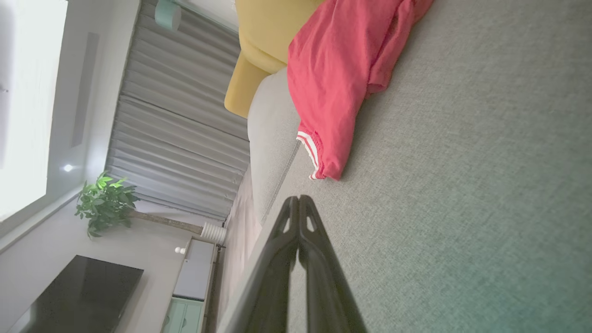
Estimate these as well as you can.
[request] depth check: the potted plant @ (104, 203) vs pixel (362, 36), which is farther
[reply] Checking the potted plant @ (104, 203) against pixel (362, 36), the farther from the camera turns out to be the potted plant @ (104, 203).
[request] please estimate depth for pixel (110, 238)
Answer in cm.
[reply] Pixel (110, 238) lies at roughly 279.2 cm from the camera.
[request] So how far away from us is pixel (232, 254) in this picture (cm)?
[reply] Pixel (232, 254) sits 258.6 cm from the camera.
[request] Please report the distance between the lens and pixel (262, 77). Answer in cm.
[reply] From where the picture was taken, pixel (262, 77) is about 254.8 cm away.
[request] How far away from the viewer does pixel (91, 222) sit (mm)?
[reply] Pixel (91, 222) has a depth from the camera of 2748 mm.
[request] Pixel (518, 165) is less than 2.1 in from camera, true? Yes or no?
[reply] No.
